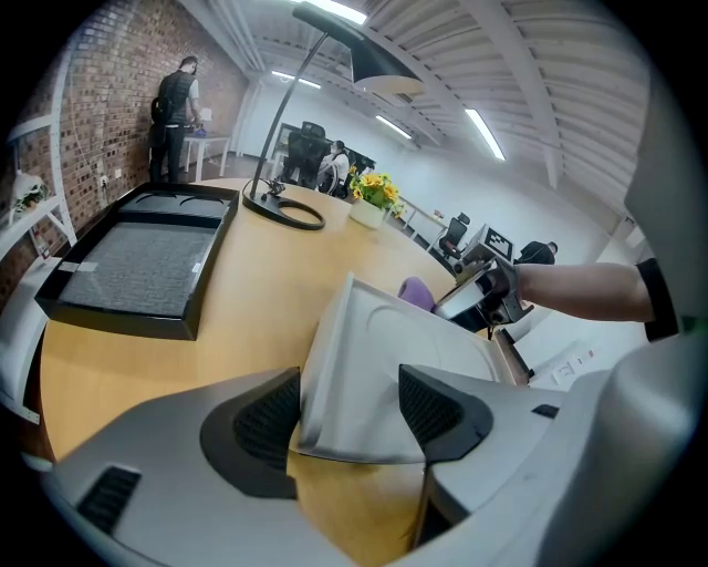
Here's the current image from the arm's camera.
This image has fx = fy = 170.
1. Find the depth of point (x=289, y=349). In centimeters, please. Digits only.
16.2
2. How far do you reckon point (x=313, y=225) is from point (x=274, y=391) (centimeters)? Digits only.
36.3
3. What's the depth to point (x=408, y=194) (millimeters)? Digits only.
4503
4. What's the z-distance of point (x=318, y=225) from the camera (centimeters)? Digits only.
38.9
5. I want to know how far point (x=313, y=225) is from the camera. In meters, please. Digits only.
0.378
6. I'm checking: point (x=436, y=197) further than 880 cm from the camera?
no
